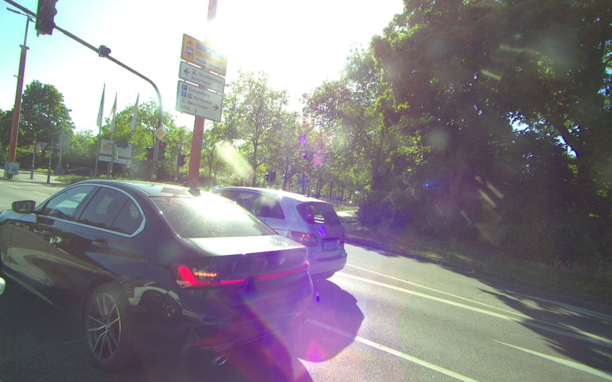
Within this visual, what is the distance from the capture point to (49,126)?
2068 inches

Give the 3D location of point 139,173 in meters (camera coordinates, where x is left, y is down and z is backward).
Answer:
(37.47, -3.68, -72.42)

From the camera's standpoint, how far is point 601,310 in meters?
7.06

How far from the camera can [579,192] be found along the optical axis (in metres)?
13.3

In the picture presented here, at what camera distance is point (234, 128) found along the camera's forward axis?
109 feet

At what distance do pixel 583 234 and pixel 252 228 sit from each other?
41.6 feet

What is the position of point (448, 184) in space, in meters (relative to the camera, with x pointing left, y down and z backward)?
(-7.30, -0.30, -16.44)

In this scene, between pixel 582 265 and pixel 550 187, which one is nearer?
pixel 582 265

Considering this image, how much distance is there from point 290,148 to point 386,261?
26.0 metres

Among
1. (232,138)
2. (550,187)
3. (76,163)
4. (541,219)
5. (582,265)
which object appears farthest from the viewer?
(76,163)

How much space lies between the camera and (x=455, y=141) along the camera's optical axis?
11.8m

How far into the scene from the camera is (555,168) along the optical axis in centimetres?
1323

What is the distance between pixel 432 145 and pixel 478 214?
145 inches

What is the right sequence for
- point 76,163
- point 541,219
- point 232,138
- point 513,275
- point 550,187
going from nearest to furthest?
1. point 513,275
2. point 541,219
3. point 550,187
4. point 232,138
5. point 76,163

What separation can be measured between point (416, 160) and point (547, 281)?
23.2 ft

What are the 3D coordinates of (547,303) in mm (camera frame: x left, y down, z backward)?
(-5339, 2397, -7028)

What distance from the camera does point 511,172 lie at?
49.1 ft

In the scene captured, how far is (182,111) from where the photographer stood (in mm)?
12673

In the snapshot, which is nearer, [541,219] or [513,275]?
[513,275]

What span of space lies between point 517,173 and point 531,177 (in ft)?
3.13

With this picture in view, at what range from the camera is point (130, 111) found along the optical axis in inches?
1543

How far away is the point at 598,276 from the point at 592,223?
9.77 ft

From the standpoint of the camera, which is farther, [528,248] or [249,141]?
[249,141]
